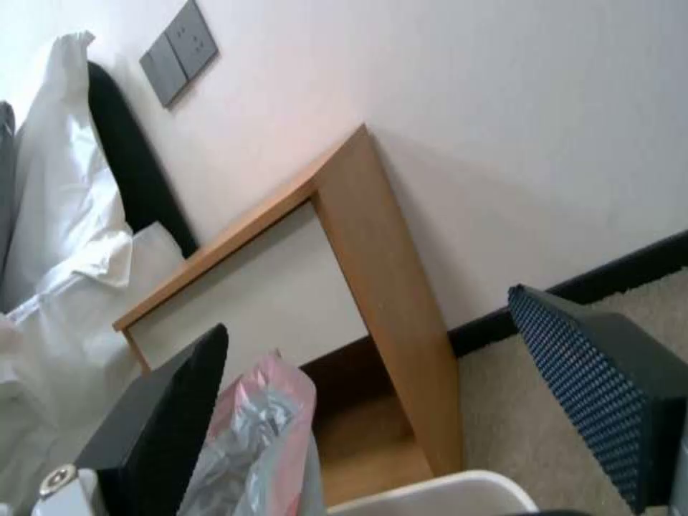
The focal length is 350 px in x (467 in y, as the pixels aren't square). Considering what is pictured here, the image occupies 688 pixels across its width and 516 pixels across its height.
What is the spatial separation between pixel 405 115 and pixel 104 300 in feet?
1.980

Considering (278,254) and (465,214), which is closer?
(278,254)

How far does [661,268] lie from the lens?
624mm

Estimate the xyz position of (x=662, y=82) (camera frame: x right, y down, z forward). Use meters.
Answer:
(0.497, -0.210, 0.541)

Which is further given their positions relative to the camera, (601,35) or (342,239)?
(601,35)

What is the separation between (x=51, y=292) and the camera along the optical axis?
1.846ft

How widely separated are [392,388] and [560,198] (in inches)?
16.13

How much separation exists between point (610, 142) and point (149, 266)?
0.879 metres

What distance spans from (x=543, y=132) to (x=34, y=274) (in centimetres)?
94.1

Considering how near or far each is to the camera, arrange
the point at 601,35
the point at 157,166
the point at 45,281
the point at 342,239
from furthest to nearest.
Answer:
the point at 157,166, the point at 45,281, the point at 601,35, the point at 342,239

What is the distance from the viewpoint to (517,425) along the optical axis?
2.051 ft

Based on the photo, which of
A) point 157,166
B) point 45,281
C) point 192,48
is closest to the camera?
point 45,281

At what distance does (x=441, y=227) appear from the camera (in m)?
0.713

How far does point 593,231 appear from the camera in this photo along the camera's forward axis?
64.0 centimetres

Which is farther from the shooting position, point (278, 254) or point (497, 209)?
point (497, 209)

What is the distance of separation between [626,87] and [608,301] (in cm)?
29.1

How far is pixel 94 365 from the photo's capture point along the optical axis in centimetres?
56.2

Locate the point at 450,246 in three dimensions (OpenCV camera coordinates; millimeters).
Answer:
(217, -21, 721)

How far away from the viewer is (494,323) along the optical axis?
0.758 m

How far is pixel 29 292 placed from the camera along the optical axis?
630mm

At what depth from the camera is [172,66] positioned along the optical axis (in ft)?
2.424

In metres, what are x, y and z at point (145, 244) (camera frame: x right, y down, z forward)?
(-0.421, -0.025, 0.730)

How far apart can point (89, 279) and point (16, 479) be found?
262 millimetres
